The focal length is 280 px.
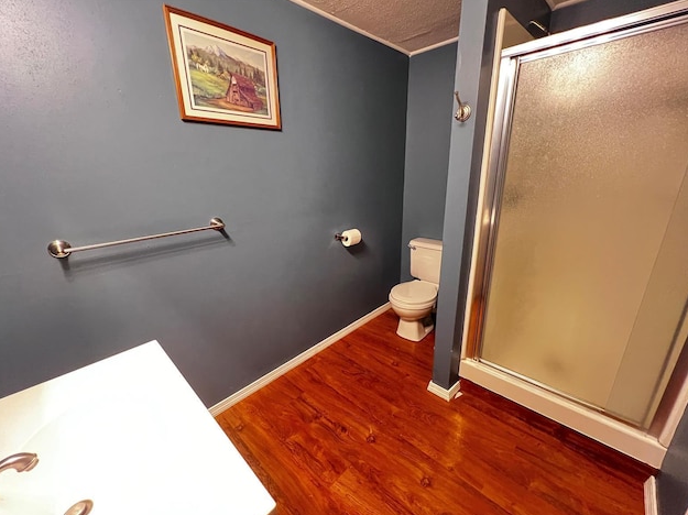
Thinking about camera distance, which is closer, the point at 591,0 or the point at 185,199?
the point at 185,199

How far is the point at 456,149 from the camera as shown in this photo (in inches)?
51.8

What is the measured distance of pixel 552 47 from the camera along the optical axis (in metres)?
1.14

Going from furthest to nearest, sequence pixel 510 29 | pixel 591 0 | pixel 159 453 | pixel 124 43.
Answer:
pixel 591 0
pixel 510 29
pixel 124 43
pixel 159 453

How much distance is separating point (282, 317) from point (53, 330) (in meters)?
1.03

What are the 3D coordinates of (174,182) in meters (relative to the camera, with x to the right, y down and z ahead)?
(-0.74, -0.33, 1.22)

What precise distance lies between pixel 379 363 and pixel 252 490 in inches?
59.3

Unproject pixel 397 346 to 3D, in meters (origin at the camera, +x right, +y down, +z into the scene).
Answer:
(0.41, 0.68, 2.15)

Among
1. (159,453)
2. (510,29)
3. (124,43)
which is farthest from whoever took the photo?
(510,29)

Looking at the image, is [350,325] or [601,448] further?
[350,325]

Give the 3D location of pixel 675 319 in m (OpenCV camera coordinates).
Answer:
(1.28, 0.24, 1.10)

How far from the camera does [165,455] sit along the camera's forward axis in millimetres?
657

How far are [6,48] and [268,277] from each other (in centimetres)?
124

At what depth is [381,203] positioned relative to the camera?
229cm

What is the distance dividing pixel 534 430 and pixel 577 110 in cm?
152

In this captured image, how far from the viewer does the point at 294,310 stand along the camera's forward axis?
1.85 meters

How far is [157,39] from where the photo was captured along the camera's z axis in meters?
1.08

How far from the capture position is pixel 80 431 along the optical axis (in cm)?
77

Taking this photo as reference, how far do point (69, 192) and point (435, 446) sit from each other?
73.9 inches

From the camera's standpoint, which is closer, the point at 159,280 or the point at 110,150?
the point at 110,150

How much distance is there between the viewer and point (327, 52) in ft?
5.42

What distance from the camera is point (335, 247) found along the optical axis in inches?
79.0

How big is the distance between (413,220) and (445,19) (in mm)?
1360
